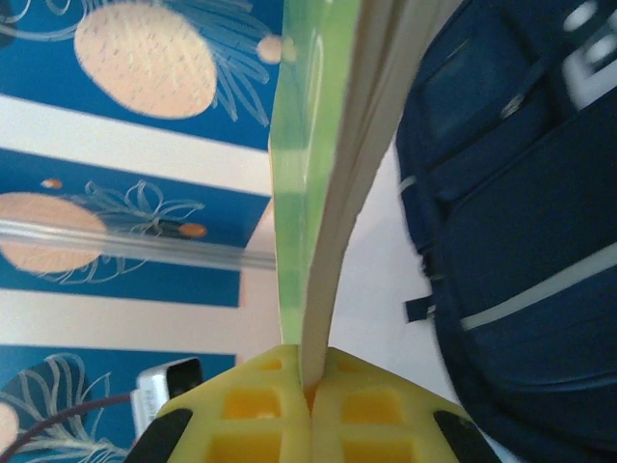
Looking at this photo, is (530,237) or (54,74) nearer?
(530,237)

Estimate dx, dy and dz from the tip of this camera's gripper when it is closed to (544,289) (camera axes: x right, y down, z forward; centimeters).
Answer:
(14.6, 0.2, 13.8)

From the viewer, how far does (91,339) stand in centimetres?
77.8

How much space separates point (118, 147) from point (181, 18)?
268 millimetres

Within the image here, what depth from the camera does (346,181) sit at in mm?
59

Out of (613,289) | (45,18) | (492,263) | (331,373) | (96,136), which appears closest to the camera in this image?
(331,373)

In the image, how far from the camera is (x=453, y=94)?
0.369 meters

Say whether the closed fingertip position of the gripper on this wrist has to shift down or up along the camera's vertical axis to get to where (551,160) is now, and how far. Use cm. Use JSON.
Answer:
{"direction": "up", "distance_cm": 8.1}

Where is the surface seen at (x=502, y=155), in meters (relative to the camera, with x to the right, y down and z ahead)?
(0.155, -0.060, 0.297)

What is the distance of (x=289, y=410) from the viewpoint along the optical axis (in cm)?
6.4

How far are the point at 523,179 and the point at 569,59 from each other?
9.3 cm

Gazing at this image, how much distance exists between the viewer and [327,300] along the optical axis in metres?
0.069

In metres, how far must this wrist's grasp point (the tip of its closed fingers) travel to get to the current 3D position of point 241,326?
0.840

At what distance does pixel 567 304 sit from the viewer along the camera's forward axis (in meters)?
0.217

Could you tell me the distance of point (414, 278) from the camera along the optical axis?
1.576ft

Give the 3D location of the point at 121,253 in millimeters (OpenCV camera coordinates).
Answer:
(-427, 50, 872)

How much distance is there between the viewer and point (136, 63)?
1.559ft

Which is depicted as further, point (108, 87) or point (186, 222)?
point (186, 222)

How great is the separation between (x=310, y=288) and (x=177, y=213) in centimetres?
78.0

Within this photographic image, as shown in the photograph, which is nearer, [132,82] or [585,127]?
[585,127]

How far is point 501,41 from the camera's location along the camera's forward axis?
1.070ft

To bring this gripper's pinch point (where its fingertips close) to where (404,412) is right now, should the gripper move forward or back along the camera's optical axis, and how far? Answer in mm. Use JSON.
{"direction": "back", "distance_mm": 29}

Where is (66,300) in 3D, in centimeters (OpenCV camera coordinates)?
(-50.8, 14.5, 79.3)

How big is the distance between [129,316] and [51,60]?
539mm

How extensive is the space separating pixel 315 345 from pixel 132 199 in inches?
29.96

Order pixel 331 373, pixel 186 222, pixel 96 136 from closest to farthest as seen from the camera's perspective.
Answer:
pixel 331 373
pixel 96 136
pixel 186 222

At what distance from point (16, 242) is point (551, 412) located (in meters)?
0.970
